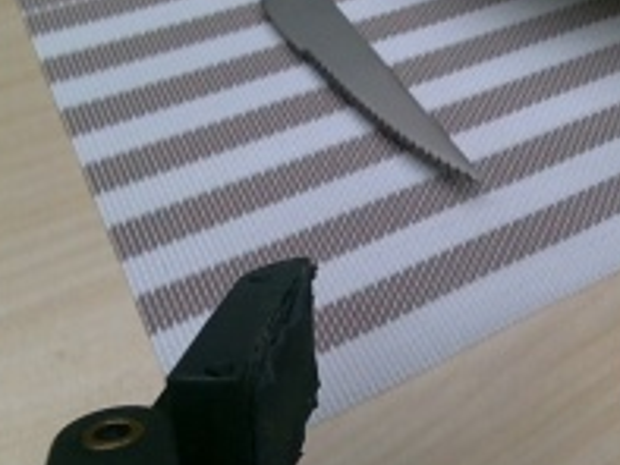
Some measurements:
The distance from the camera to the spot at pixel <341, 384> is one hundred fifty-seven millimetres.
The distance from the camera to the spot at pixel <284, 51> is two hundred twenty-two millimetres.
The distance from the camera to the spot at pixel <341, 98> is two hundred nine millimetres.
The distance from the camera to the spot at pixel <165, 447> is sixty-nine millimetres.
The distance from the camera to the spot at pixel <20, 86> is two hundred fifteen millimetres.
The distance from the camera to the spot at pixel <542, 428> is one hundred forty-eight millimetres.
